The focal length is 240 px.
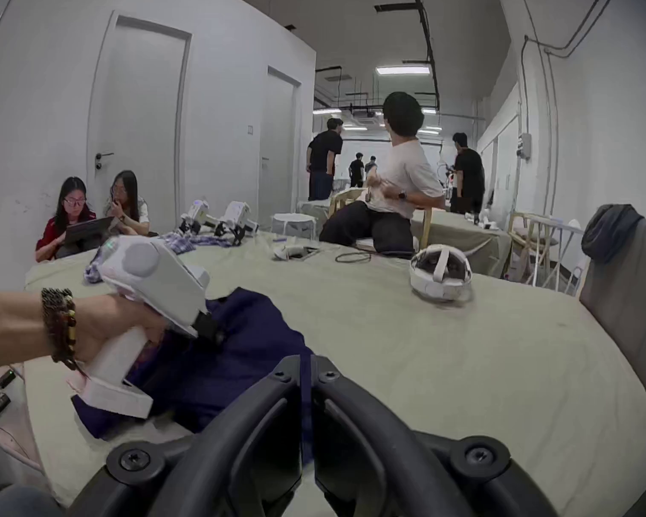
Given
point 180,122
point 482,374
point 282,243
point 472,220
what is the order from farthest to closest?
point 472,220 > point 180,122 > point 282,243 > point 482,374

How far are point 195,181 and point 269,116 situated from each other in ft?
4.82

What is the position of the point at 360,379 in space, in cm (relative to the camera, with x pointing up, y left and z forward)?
(-19.3, -6.1, 35.6)

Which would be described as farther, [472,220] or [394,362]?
[472,220]

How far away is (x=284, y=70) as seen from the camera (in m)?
2.73

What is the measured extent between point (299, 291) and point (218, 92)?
2.48 meters

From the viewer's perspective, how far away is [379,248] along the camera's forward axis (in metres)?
1.17

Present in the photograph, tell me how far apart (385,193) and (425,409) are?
3.595 ft

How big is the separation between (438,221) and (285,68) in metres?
2.92

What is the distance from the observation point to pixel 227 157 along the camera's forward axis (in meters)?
2.37

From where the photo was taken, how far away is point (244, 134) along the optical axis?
2498mm

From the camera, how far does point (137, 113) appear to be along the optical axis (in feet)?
4.56

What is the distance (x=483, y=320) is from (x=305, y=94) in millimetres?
3984

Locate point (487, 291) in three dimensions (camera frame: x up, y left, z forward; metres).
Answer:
(-0.112, -0.551, 0.694)

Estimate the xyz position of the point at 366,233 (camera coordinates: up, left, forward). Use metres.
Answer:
(0.130, -0.231, 1.282)

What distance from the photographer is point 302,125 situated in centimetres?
346.3

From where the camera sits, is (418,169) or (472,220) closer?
(418,169)

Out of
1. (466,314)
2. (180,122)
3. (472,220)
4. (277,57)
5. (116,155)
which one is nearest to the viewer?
(466,314)

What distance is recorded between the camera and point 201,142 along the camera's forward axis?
79.91 inches

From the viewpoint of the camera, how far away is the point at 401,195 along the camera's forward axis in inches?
47.01

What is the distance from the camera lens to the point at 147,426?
0.21m

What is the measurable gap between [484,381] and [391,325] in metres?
0.23

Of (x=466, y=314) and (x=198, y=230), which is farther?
(x=198, y=230)
